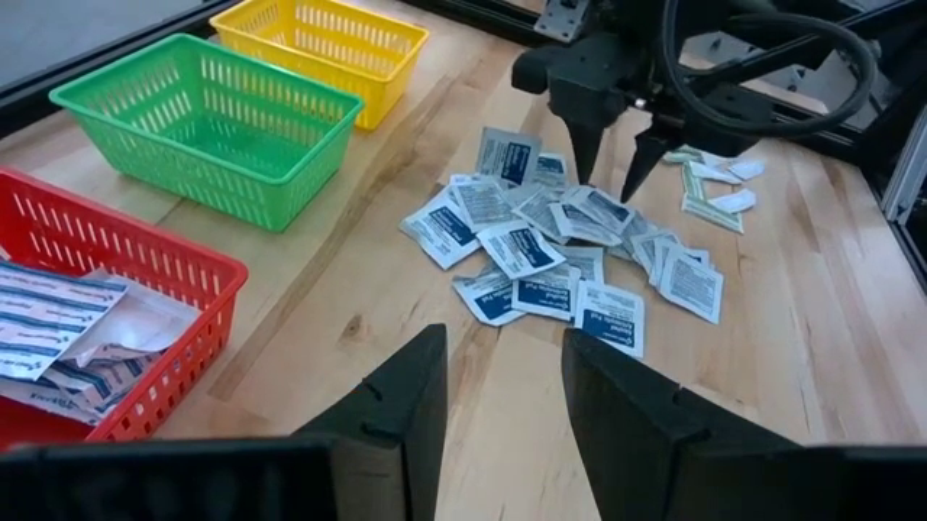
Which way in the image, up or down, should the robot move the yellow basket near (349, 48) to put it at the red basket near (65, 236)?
down
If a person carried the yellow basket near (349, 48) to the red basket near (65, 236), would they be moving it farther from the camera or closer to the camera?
closer
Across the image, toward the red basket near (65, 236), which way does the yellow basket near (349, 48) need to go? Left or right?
left
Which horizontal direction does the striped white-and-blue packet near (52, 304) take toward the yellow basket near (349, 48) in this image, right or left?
right
